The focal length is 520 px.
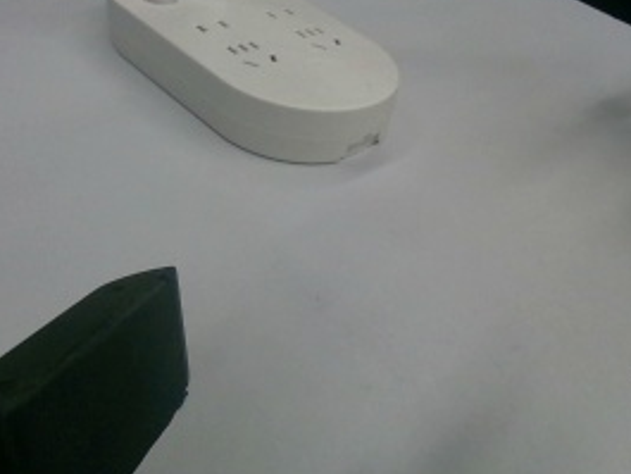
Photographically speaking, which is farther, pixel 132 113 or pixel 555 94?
pixel 555 94

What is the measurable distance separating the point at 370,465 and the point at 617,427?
93mm

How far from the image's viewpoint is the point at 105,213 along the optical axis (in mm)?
214

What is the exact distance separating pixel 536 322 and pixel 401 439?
3.19 inches

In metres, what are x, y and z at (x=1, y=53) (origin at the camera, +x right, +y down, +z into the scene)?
(-0.154, -0.091, 0.282)

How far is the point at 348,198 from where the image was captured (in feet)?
0.789

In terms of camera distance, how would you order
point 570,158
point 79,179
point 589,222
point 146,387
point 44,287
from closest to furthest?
point 146,387 → point 44,287 → point 79,179 → point 589,222 → point 570,158

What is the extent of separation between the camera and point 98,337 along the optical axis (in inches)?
2.74

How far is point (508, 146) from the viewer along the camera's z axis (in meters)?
0.295

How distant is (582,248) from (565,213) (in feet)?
0.086

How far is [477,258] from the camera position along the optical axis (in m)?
0.223

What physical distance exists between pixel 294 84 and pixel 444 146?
0.093 m

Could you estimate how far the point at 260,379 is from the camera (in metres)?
0.170

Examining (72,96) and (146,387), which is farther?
(72,96)

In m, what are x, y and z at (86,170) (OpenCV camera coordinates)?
(-0.093, -0.028, 0.230)

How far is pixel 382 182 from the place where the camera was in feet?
0.829

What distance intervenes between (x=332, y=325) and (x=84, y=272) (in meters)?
0.088

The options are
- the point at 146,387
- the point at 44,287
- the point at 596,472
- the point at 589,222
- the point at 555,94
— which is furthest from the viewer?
the point at 555,94

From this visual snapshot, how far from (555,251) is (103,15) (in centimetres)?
28.9

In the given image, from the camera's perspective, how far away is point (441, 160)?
27.4 centimetres

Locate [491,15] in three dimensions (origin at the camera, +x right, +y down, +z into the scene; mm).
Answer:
(156, -196, 443)

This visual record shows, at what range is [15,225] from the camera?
0.671 feet

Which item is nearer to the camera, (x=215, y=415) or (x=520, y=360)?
(x=215, y=415)
